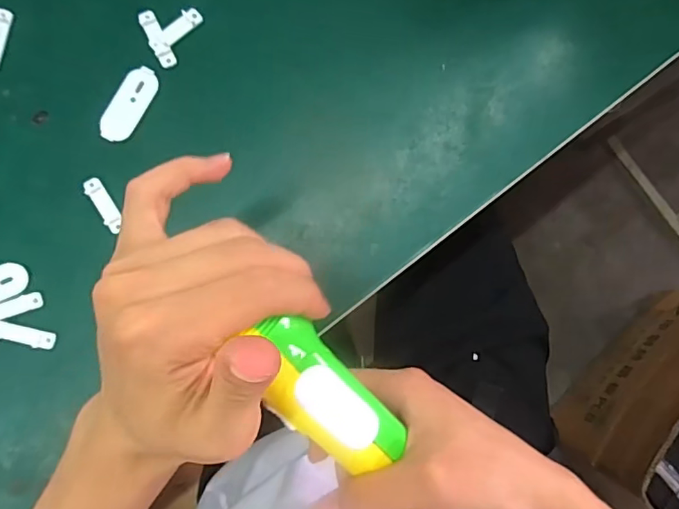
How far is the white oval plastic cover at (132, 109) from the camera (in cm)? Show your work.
Endpoints: (150, 68), (107, 141)
Actual size ≈ 5.3 cm
Size in the image = √((150 - 107)² + (141 - 68)²) = 85 px
Focal length ≈ 520 px
Depth = focal length × actual size / size in the image = 520 × 5.3 / 85 = 32.4 cm
